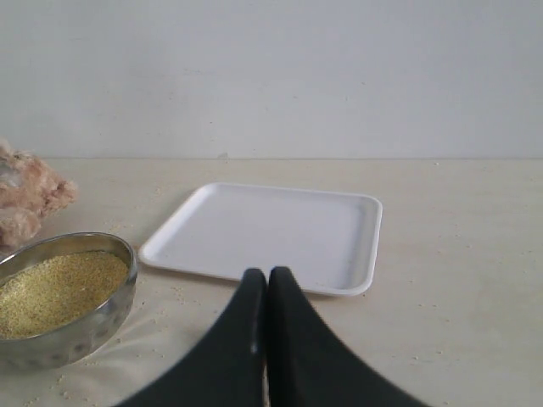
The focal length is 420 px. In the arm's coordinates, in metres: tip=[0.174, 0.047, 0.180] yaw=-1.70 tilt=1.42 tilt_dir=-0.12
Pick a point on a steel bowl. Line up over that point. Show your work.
Steel bowl: pixel (57, 348)
Going straight down, the gripper lands: below the image
Error right in the image ~ -0.172 m
Error up in the image ~ 0.129 m
Image right, in the arm's axes = (cos(yaw), sin(yaw)) = (cos(-1.70), sin(-1.70)) = (-0.129, -0.992)
Image up, in the arm's axes = (-sin(yaw), cos(yaw)) = (0.992, -0.129)
Move = error right * image right + error up * image up = -0.172 * (-0.129, -0.992) + 0.129 * (0.992, -0.129) = (0.150, 0.154) m
Target = tip + move = (0.174, 0.047) + (0.150, 0.154) = (0.324, 0.201) m
Length of the move = sqrt(0.150**2 + 0.154**2) = 0.215 m
Lined up before the move (within 0.02 m)? 0.215 >= 0.02, so no
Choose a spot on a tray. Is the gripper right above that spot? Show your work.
Tray: pixel (232, 228)
Going straight down, the gripper lands: below the image
Error right in the image ~ -0.062 m
Error up in the image ~ 0.344 m
Image right, in the arm's axes = (cos(yaw), sin(yaw)) = (cos(-1.70), sin(-1.70)) = (-0.129, -0.992)
Image up, in the arm's axes = (-sin(yaw), cos(yaw)) = (0.992, -0.129)
Move = error right * image right + error up * image up = -0.062 * (-0.129, -0.992) + 0.344 * (0.992, -0.129) = (0.349, 0.017) m
Target = tip + move = (0.174, 0.047) + (0.349, 0.017) = (0.523, 0.064) m
Length of the move = sqrt(0.349**2 + 0.017**2) = 0.349 m
Lined up (within 0.02 m)? 0.349 >= 0.02, so no
